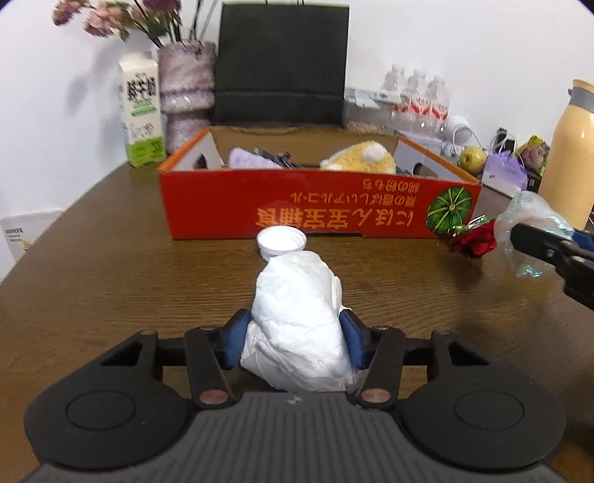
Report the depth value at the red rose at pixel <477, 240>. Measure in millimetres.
238 mm
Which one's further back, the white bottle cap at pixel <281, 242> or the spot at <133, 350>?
the white bottle cap at pixel <281, 242>
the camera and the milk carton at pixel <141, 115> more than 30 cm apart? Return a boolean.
true
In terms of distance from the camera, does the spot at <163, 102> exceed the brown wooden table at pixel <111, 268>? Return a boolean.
true
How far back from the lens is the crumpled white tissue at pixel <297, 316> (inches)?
5.0 in
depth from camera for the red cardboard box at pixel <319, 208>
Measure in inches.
9.6 in
